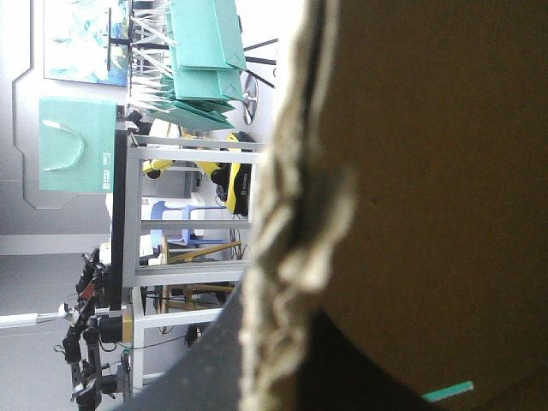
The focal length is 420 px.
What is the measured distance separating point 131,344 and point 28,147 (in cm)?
371.9

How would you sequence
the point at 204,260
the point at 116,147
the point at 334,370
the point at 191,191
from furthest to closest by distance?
1. the point at 191,191
2. the point at 204,260
3. the point at 116,147
4. the point at 334,370

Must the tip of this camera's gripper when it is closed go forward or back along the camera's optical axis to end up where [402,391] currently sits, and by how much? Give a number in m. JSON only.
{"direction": "back", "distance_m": 0.057}

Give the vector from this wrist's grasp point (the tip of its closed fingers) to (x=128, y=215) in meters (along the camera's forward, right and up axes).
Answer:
(1.606, -0.580, -0.095)

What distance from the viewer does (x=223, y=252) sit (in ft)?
11.778

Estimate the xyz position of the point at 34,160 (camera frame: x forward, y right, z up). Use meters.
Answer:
(4.750, -2.619, 0.265)

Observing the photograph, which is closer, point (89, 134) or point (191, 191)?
point (89, 134)

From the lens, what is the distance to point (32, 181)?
189.24 inches

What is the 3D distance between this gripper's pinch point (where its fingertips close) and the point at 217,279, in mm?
1828

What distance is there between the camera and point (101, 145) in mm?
1915

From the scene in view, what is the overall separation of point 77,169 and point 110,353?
916mm

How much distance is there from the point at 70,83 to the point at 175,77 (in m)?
3.355

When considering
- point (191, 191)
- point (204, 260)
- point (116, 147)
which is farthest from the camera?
point (191, 191)

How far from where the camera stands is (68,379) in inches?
130.59

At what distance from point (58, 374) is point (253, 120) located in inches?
99.27

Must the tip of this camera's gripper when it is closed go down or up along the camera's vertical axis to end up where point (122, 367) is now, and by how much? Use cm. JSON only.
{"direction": "down", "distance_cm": 85.9}

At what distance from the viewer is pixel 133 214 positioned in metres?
1.737

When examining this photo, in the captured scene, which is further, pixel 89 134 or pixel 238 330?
pixel 89 134

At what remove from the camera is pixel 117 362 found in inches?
82.74

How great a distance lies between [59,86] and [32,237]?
175.7 cm

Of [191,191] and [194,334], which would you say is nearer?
[194,334]

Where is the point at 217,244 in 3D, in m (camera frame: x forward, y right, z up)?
(3.626, -0.452, -0.516)

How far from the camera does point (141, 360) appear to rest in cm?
182.6

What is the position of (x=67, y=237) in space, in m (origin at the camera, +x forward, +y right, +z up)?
(5.027, -2.394, -0.628)

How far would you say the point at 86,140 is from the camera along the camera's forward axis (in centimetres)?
189.2

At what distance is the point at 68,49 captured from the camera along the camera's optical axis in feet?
14.737

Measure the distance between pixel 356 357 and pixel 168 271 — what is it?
1918 mm
